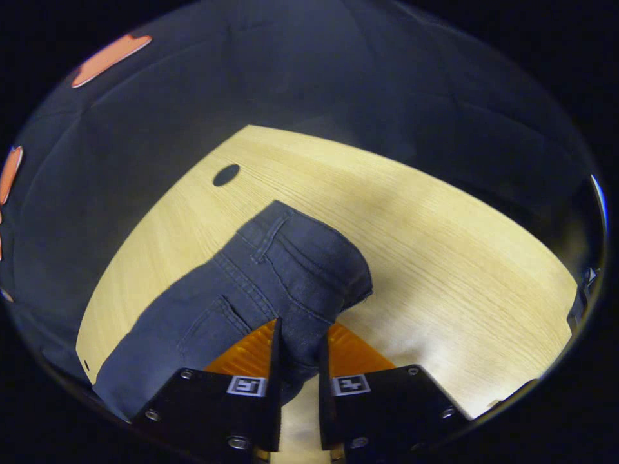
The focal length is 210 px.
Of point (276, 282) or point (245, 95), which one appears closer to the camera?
point (276, 282)

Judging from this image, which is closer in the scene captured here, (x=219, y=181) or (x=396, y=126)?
(x=219, y=181)

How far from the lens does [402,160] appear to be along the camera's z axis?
0.64m

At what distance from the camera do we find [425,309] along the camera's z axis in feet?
0.44

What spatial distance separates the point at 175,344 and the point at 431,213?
0.31 meters

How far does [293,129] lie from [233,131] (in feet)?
0.54

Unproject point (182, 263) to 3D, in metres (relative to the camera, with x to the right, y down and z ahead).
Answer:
(-0.168, 0.047, 0.233)

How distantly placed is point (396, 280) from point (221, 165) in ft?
1.19

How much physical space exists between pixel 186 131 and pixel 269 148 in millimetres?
195

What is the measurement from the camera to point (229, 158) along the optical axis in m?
0.35

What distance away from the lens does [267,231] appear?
8.17 inches

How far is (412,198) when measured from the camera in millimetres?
196

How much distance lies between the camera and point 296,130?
49.9 cm

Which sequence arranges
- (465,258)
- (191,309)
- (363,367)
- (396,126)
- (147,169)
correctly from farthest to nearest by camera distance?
(396,126)
(147,169)
(191,309)
(465,258)
(363,367)

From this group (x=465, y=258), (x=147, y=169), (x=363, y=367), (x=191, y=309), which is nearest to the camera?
(x=363, y=367)

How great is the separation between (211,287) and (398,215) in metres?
0.21

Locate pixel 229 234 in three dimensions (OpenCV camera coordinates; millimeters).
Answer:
(-97, 4, 236)

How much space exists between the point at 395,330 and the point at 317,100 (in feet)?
1.91

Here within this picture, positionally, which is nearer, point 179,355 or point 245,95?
point 179,355

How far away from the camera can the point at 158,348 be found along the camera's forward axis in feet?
0.51

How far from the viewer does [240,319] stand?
15.9 cm

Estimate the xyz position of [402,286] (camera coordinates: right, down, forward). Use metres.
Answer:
(0.076, 0.050, 0.152)

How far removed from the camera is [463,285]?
5.26 inches
